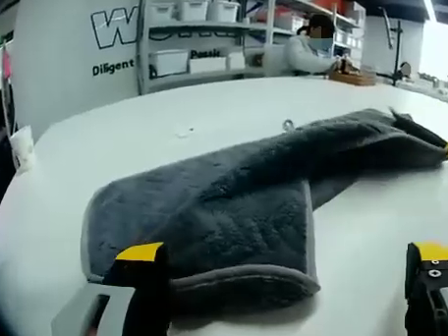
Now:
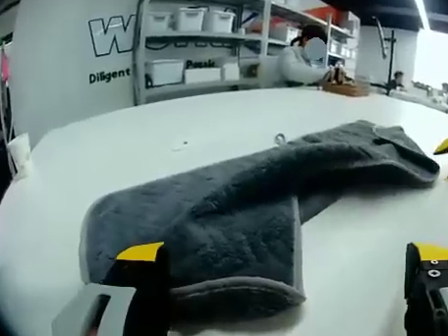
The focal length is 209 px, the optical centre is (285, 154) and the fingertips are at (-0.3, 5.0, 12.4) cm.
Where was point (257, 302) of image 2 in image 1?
[270, 293]
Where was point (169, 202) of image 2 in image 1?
[175, 189]
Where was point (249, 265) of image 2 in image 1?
[260, 253]
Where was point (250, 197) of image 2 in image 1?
[260, 181]
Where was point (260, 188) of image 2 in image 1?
[270, 171]
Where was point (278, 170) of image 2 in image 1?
[288, 151]
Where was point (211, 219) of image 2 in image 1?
[220, 204]
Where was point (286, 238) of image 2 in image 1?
[298, 224]
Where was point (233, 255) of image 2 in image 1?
[242, 243]
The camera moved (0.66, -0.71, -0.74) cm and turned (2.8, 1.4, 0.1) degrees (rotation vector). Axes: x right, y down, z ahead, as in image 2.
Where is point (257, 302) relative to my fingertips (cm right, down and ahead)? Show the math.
Match in image 1: (270, 293)
Lens distortion: too large to triangulate
Depth by eye ≈ 11.1 cm
Right of the camera ≈ -1.9 cm
Down from the camera ≈ 9.7 cm
From the fingertips = (right, down, depth) - fingertips = (-1.9, 9.7, 11.1) - (-0.3, 5.0, 12.4) = (-1.6, 4.7, -1.3) cm
Is that point where the fingertips would close? no
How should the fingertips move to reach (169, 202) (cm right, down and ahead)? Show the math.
Match in image 1: (175, 189)
Lens distortion: too large to triangulate
Depth by eye ≈ 21.0 cm
Right of the camera ≈ -13.5 cm
Down from the camera ≈ 5.6 cm
From the fingertips = (right, down, depth) - fingertips = (-13.5, 5.6, 21.0) - (-0.3, 5.0, 12.4) = (-13.2, 0.6, 8.6) cm
Is that point where the fingertips would close? no
